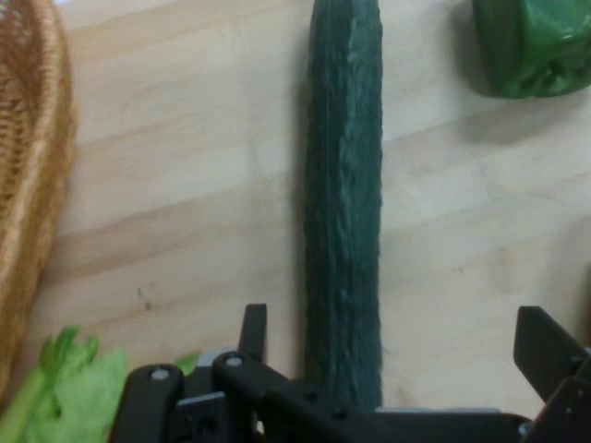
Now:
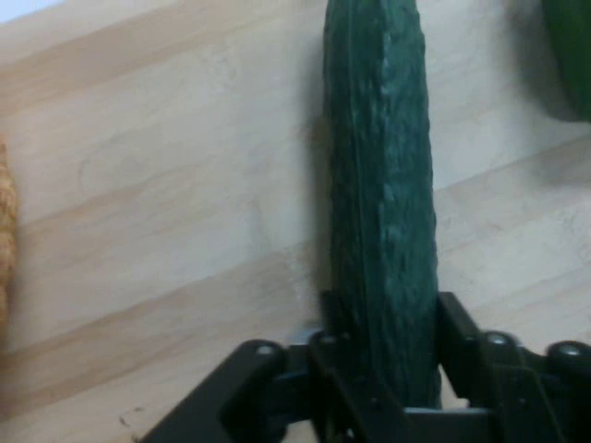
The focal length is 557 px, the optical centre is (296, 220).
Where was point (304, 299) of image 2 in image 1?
[283, 212]
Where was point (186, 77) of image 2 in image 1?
[207, 47]
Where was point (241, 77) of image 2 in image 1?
[247, 50]
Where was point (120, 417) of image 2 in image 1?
[137, 290]
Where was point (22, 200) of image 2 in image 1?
[77, 128]
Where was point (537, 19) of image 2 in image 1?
[471, 23]
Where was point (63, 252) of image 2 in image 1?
[105, 167]
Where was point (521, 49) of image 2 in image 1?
[457, 43]
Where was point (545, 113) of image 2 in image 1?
[471, 91]
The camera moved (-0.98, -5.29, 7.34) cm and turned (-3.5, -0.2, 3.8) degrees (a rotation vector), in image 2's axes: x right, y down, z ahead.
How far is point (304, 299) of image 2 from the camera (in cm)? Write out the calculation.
In image 1: (283, 212)
Lens distortion: small
Without the rotation = (283, 212) rotated by (3.5, 0.2, -3.8) degrees = (283, 179)
Disparity in y = 179 − 299 = -120 px
Pixels from centre = 179 − 220 = -41 px
Depth = (focal length × move down − pixels from centre × move ahead) / disparity = (557 × (-5.29) − (-41) × 7.34) / (-120) = (-2946.53 − (-300.94)) / (-120) = -2645.59 / (-120) = 22.0 cm
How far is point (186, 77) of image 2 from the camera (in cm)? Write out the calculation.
In image 1: (207, 47)
Lens distortion: small
Without the rotation = (207, 47) rotated by (3.5, 0.2, -3.8) degrees = (195, 15)
Disparity in y = 15 − 77 = -62 px
Pixels from centre = 15 − 220 = -205 px
Depth = (focal length × move down − pixels from centre × move ahead) / disparity = (557 × (-5.29) − (-205) × 7.34) / (-62) = (-2946.53 − (-1504.7)) / (-62) = -1441.83 / (-62) = 23.3 cm
